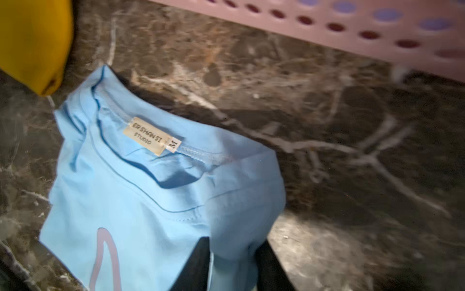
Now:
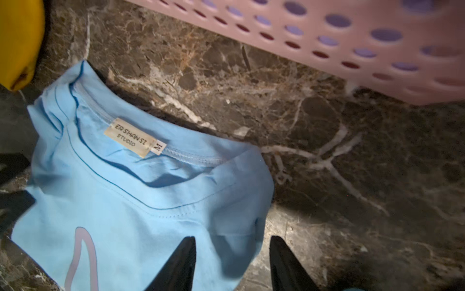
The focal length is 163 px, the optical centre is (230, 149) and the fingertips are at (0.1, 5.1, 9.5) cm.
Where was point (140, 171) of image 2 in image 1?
[155, 170]
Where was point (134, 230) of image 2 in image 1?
[150, 232]
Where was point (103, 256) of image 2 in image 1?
[124, 258]
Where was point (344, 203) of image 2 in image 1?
[392, 203]
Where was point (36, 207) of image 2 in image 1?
[61, 208]
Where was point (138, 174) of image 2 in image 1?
[153, 173]
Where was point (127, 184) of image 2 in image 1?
[144, 184]
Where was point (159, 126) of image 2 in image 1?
[175, 123]
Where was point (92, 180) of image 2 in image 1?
[113, 179]
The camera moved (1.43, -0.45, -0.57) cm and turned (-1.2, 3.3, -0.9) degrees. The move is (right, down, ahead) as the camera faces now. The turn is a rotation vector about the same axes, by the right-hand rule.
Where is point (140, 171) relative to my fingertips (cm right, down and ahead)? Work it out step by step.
In image 1: (155, 170)
Lens distortion: small
Corrected for the turn = (155, 170) rotated by (1.2, -3.3, 0.9) degrees = (143, 166)
Parallax in y = 166 - 171 = -5 px, too small to triangulate
Estimated depth ~ 13.4 cm
Right of the camera = (x - centre x) * depth / focal length = (140 - 230) * 13.4 / 163 = -7.4 cm
Down from the camera = (y - centre y) * depth / focal length = (171 - 149) * 13.4 / 163 = 1.8 cm
From the fingertips = (right, down, depth) - fingertips = (-7.4, 1.8, 13.4) - (0.1, 5.1, 9.5) = (-7.5, -3.3, 3.9) cm
Between the fingers? no
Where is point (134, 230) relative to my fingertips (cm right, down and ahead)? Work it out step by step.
In image 1: (150, 232)
Lens distortion: small
Corrected for the turn = (150, 232) rotated by (1.2, -3.3, 0.9) degrees = (138, 229)
Parallax in x = 138 - 134 = 4 px, too small to triangulate
Estimated depth ~ 14.1 cm
Right of the camera ~ -8.3 cm
Down from the camera ~ 6.5 cm
From the fingertips = (right, down, depth) - fingertips = (-8.3, 6.5, 14.1) - (0.1, 5.1, 9.5) = (-8.4, 1.4, 4.6) cm
Between the fingers? no
